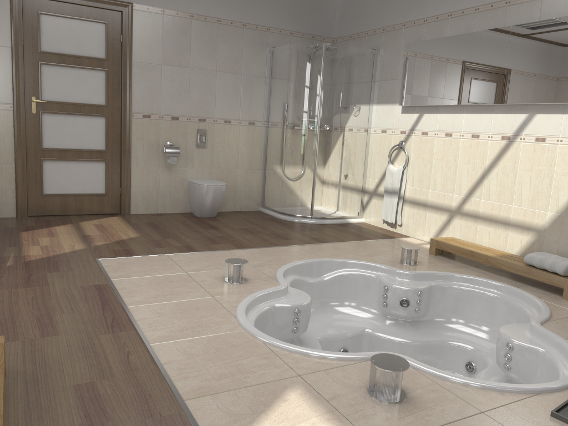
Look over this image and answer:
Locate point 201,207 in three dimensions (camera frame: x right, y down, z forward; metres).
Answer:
(-0.88, -0.06, 5.22)

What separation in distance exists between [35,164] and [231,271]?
8.93ft

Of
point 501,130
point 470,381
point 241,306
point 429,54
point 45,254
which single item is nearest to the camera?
point 470,381

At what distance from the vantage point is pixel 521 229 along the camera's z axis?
154 inches

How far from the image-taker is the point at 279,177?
5.58 metres

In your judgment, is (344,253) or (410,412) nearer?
(410,412)

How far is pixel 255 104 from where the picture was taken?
18.7ft

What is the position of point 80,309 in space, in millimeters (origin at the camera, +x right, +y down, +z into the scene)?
(-1062, 506, 2570)

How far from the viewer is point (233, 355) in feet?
7.10

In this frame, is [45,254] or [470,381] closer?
[470,381]

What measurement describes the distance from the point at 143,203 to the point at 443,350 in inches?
133

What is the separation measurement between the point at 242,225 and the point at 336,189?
1148mm

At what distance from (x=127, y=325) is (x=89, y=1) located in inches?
142

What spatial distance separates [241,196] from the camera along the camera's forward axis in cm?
583

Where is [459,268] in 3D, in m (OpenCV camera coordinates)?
(1.38, 0.44, 3.88)

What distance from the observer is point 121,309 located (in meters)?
2.61

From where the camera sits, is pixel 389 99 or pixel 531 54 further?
pixel 389 99

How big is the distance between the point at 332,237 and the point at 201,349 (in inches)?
105

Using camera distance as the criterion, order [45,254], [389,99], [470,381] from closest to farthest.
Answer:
[470,381]
[45,254]
[389,99]

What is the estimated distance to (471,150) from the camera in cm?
430

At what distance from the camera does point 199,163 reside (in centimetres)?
551

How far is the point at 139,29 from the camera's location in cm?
496

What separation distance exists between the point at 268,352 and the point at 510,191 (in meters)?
2.71
